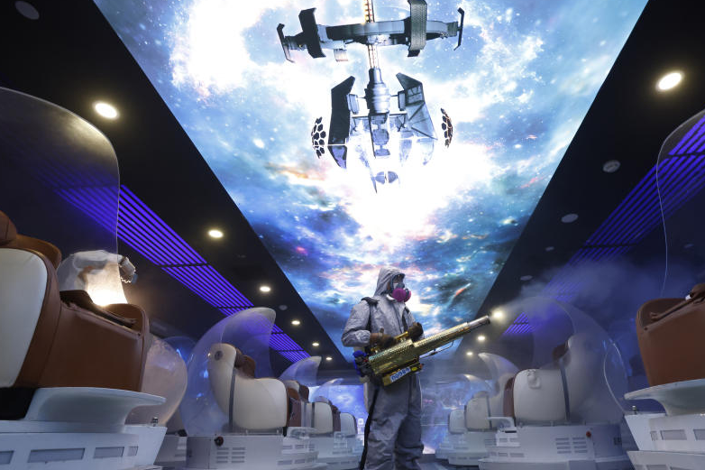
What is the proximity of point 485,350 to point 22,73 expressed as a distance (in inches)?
274

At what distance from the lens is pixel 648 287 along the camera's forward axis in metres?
4.39

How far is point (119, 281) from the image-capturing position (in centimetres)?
236

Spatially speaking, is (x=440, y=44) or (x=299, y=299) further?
(x=299, y=299)

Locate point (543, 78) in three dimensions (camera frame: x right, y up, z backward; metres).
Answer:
(2.48, 2.02, -5.24)

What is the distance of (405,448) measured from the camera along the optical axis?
333cm

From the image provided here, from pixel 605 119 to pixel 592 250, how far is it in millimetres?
4257

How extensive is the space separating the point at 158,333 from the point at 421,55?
12.3 metres

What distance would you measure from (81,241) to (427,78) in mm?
4664

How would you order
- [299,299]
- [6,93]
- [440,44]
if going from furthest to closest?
[299,299] > [440,44] > [6,93]

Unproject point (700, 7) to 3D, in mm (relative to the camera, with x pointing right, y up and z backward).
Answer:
(3219, 2091, -3669)

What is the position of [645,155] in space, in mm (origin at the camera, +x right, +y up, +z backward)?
(4250, 1142, -5701)

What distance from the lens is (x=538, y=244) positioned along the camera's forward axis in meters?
8.51

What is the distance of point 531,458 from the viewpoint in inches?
165

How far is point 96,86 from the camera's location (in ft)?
15.6

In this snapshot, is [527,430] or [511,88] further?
[511,88]

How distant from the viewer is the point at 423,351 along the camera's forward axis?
336 cm

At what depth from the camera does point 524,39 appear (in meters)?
4.86

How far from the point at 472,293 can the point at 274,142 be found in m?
8.10

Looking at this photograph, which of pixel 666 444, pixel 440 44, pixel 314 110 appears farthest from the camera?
pixel 314 110

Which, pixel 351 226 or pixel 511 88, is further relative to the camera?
pixel 351 226

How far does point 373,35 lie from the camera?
494 centimetres

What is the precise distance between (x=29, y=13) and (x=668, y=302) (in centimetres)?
532
